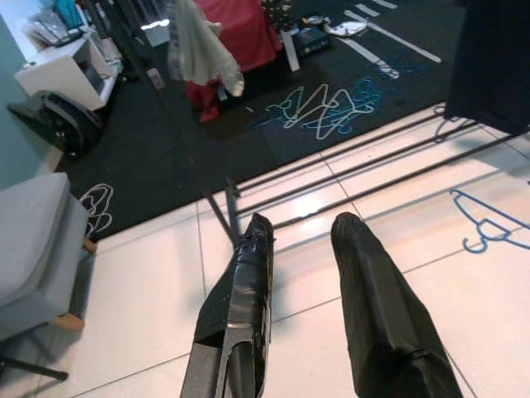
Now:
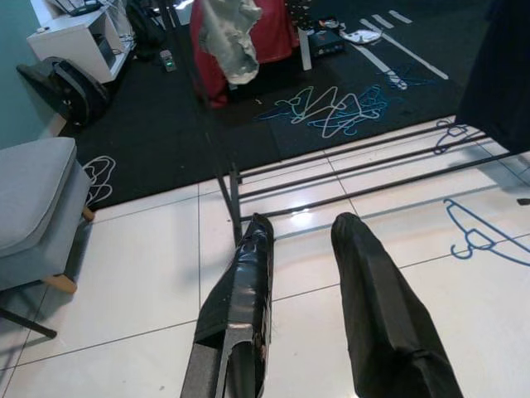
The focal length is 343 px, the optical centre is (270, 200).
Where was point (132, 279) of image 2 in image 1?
[138, 309]
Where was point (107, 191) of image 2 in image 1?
[107, 220]
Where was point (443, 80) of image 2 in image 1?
[436, 63]
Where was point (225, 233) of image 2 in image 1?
[227, 251]
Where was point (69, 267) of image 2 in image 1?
[75, 304]
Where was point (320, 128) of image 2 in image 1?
[314, 129]
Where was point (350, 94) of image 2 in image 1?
[341, 90]
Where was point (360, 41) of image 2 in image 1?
[346, 33]
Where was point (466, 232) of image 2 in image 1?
[477, 223]
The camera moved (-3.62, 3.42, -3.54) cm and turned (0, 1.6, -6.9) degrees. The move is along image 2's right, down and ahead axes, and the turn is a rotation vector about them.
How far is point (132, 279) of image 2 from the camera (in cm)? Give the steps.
Same point in image 1: (138, 309)
Lens distortion: small
With the camera's turn undone = (138, 309) rotated by (0, -1.6, 6.9) degrees = (115, 293)
Disparity in x = 115 − 132 = -17 px
Pixels from centre = 115 − 270 = -155 px
Depth = (focal length × move right − pixels from centre × move ahead) ÷ disparity = (343 × (-3.62) − (-155) × (-3.54)) ÷ (-17) = (-1241.66 − 548.7) ÷ (-17) = -1790.36 ÷ (-17) = 105.3 cm
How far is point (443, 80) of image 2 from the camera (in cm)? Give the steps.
Same point in image 1: (436, 63)
Lens distortion: small
With the camera's turn undone = (436, 63) rotated by (0, -1.6, 6.9) degrees = (439, 85)
Disparity in y = 85 − 80 = 5 px, too small to triangulate
Estimated depth ≈ 154.0 cm
